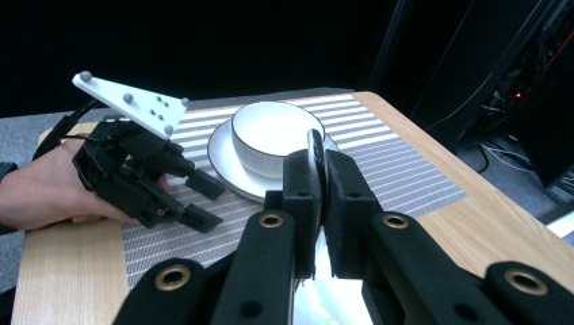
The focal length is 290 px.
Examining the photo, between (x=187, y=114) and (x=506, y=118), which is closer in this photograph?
(x=187, y=114)

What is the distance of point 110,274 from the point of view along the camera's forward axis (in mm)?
267

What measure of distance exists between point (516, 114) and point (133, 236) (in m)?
2.00

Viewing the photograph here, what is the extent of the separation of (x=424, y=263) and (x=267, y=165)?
10.95 inches

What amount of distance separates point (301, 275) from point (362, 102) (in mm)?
568

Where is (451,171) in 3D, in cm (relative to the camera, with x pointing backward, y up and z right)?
(-47.3, -1.4, 26.8)

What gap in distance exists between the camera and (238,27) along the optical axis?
4.245ft

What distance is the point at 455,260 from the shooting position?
341 millimetres

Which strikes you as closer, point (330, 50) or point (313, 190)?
point (313, 190)

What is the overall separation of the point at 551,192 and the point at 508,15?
3.294ft

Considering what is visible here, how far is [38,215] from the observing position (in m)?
0.26

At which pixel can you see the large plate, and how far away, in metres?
(314, 153), 0.104 metres

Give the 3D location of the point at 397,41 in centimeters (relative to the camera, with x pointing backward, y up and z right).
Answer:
(-132.9, 55.2, 50.6)

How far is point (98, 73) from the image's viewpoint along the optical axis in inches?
47.12

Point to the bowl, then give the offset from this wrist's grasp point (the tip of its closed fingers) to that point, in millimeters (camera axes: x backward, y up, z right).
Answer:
[274, 138], offset (-295, 41, -25)

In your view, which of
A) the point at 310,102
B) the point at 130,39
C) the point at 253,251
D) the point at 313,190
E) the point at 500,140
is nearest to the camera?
the point at 253,251

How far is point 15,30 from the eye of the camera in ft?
3.29

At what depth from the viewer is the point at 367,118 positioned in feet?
1.83

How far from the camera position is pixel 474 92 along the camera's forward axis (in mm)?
1255
